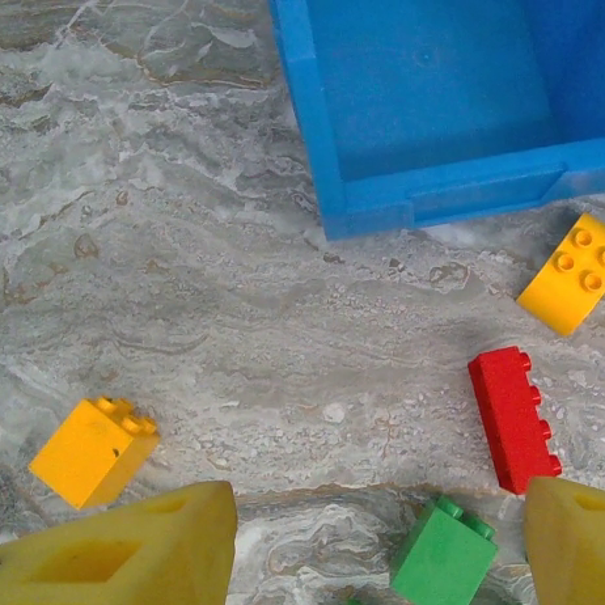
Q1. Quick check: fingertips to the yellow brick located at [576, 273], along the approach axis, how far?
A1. Approximately 17.2 centimetres.

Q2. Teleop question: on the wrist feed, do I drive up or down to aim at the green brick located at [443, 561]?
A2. It has to go down to point at the green brick located at [443, 561].

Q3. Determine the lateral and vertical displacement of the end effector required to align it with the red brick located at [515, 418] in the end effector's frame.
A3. The sideways and vertical offset from the gripper's axis to the red brick located at [515, 418] is 6.2 centimetres to the right and 6.9 centimetres down.

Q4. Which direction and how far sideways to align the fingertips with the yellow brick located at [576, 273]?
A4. Should be 10.0 centimetres to the right.

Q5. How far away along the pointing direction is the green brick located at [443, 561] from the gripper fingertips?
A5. Close to 8.2 centimetres.

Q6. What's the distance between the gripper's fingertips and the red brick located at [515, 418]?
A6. 15.1 centimetres away.

